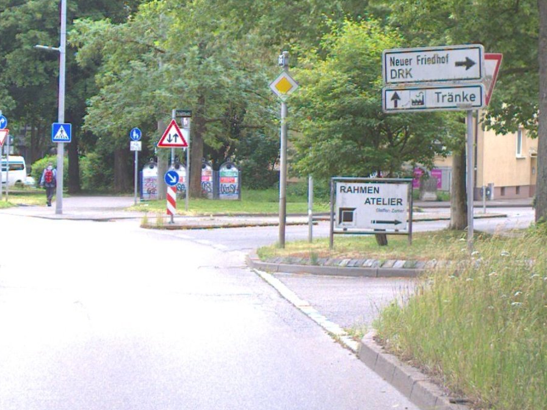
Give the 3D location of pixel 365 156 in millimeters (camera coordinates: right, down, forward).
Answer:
(1551, -812, 35351)

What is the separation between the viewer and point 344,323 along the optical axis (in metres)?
21.1

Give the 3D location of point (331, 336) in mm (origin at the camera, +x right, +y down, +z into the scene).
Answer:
(552, 1246, 20031)

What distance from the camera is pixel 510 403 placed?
11974 mm

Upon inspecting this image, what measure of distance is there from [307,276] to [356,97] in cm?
643

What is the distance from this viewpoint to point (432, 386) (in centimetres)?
1405

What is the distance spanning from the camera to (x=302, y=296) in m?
26.1

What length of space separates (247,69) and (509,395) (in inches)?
2443

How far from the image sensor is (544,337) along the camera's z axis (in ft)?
44.9

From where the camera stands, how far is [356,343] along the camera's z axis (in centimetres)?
1867

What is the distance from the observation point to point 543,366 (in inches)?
515

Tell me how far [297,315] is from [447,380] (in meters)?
8.94

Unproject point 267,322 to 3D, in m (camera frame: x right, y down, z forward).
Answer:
(-0.06, 1.21, 21.81)

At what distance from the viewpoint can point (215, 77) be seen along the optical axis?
2829 inches

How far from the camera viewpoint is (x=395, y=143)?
36.1m
